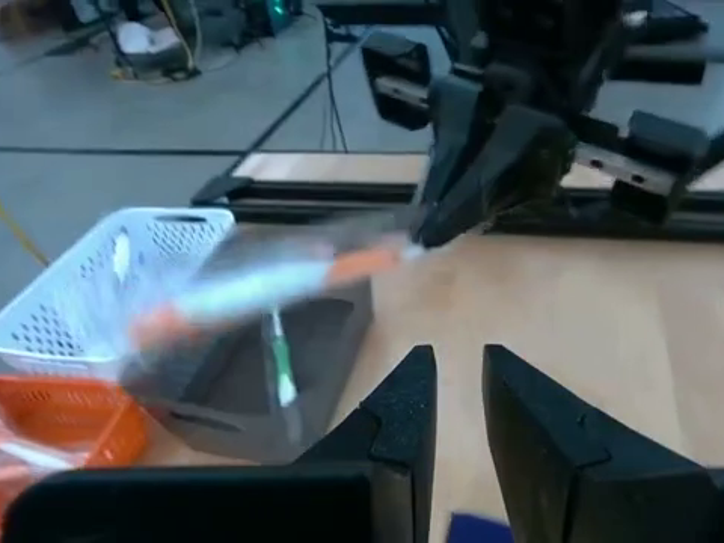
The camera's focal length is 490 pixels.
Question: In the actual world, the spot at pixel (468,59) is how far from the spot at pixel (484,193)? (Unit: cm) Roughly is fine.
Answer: 7 centimeters.

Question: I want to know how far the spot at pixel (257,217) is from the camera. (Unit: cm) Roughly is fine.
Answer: 62 centimeters.

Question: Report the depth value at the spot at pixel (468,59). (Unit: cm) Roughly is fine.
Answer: 24 centimeters.

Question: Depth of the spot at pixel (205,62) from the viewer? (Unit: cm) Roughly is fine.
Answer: 416 centimeters.

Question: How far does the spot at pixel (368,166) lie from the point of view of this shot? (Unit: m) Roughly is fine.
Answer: 0.69 meters.

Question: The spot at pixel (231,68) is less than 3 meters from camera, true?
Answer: No.

